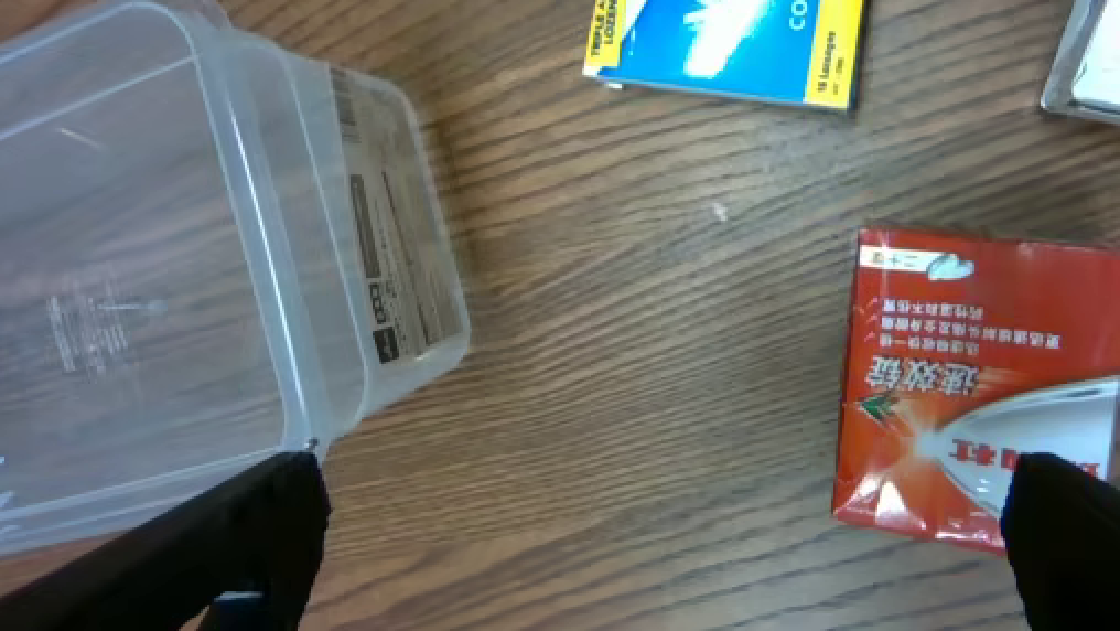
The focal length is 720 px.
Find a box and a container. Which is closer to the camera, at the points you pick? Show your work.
Box: at (993, 318), depth ≈ 19.4 cm
Container: at (208, 281), depth ≈ 30.3 cm
Depths: 19.4 < 30.3
Closer to the camera: box
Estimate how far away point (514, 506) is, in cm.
26.9
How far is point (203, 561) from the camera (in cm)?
7.1
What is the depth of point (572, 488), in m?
0.263
